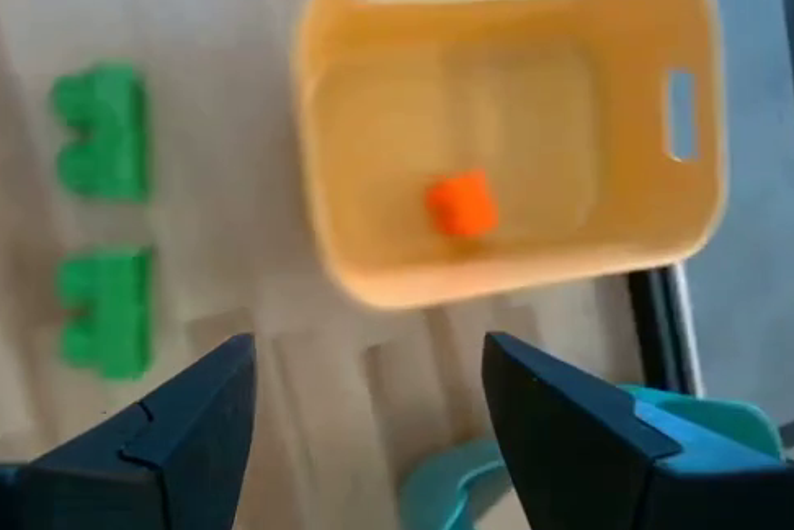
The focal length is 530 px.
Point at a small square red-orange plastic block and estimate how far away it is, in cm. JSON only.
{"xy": [463, 206], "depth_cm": 28.7}
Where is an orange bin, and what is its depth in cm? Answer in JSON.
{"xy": [505, 84], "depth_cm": 31.7}
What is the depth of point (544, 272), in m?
0.261
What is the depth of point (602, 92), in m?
0.320
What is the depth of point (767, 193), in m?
1.207
